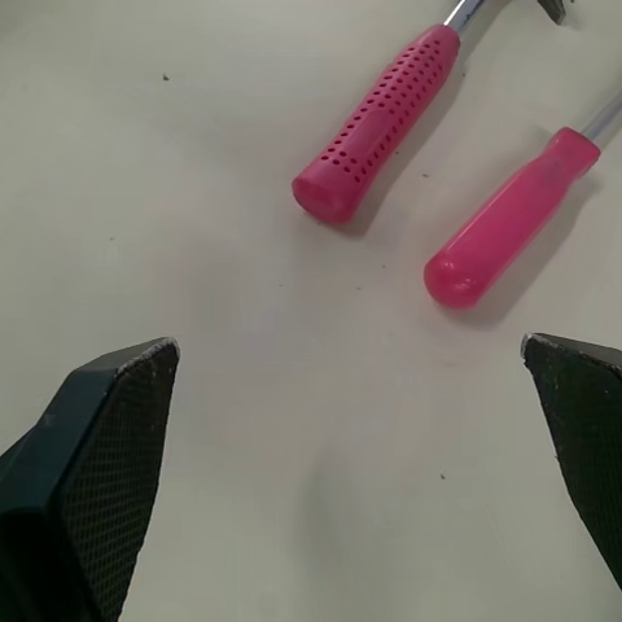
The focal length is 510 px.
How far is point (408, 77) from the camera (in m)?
0.19
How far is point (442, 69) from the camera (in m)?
0.20
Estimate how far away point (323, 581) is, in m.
0.13
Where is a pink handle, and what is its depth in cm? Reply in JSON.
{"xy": [331, 187], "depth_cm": 16.8}
